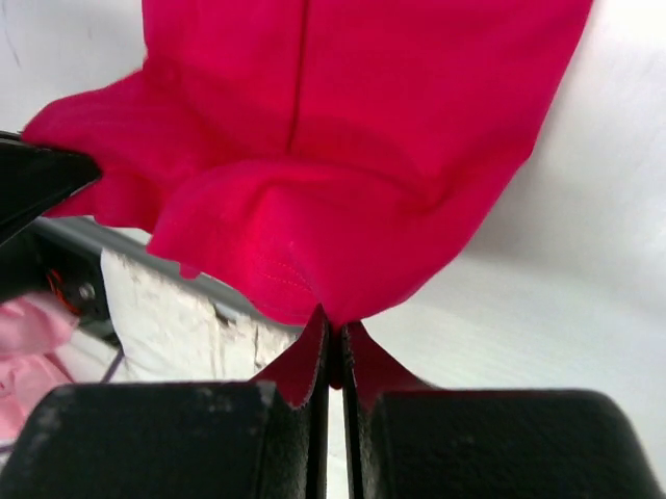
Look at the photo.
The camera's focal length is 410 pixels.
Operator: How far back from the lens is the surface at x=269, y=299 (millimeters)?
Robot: Somewhere near 168 mm.
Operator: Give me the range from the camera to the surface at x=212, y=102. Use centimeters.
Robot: I'd estimate 22.5 cm.
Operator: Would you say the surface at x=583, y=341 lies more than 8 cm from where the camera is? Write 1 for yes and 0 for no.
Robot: 1
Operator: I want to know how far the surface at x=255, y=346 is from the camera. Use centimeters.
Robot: Somewhere near 29.7 cm.
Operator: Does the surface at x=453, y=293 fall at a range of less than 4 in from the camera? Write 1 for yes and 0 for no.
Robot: 0
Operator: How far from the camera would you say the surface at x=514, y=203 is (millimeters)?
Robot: The camera is 186 mm from the surface at x=514, y=203.
